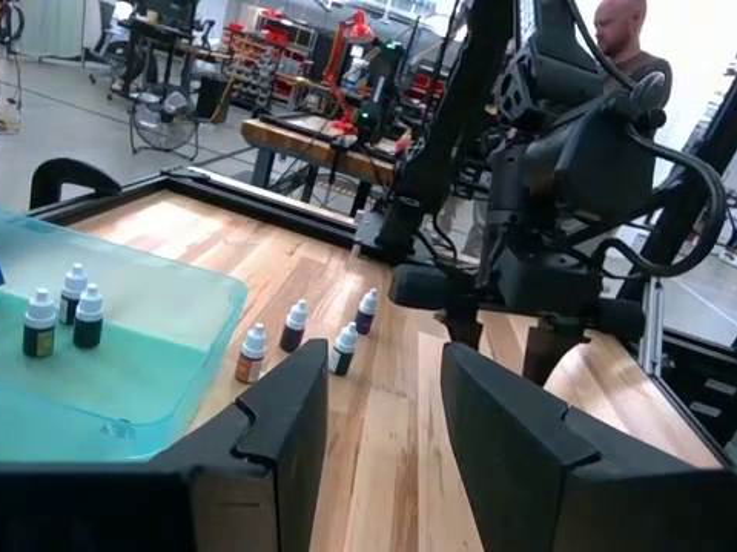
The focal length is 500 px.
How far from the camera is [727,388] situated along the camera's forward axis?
2.608 feet

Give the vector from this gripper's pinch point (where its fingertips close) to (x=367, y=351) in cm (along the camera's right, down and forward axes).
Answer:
(-0.7, 5.3, 37.3)

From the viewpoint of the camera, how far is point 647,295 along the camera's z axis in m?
0.731

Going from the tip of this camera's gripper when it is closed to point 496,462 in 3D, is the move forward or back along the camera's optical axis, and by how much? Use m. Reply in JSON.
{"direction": "back", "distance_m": 0.031}

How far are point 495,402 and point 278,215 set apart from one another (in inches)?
28.84

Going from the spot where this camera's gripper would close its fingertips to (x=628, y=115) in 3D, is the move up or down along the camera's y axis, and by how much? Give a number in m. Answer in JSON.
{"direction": "up", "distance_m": 0.115}

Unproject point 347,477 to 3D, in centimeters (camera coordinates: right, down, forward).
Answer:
(-1.4, 13.2, 32.2)

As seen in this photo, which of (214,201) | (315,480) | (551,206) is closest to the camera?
(315,480)

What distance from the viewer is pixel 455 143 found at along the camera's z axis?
668 mm

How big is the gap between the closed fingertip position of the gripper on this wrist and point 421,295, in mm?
255

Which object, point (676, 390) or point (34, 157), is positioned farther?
point (34, 157)

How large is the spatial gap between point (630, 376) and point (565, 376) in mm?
122

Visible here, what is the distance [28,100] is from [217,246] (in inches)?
189.24

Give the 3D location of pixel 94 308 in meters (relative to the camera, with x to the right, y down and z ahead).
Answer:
(-0.197, 0.024, 0.349)

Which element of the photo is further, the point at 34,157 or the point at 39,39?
the point at 39,39

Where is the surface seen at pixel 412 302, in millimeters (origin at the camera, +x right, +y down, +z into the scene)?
(31, 20, 364)

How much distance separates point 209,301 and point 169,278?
36mm

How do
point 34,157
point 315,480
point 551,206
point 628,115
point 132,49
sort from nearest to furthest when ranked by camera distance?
point 315,480, point 628,115, point 551,206, point 34,157, point 132,49

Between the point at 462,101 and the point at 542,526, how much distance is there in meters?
0.630

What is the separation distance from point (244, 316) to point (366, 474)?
208 millimetres

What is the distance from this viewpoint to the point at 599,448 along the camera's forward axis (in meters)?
0.063

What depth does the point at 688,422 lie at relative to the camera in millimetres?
559

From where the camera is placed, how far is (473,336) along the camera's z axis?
0.380m

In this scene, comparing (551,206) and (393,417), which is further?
(393,417)

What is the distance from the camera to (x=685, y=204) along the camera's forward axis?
2.281ft

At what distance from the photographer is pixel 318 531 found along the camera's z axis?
10.96 inches

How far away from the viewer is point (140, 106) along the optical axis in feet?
13.905
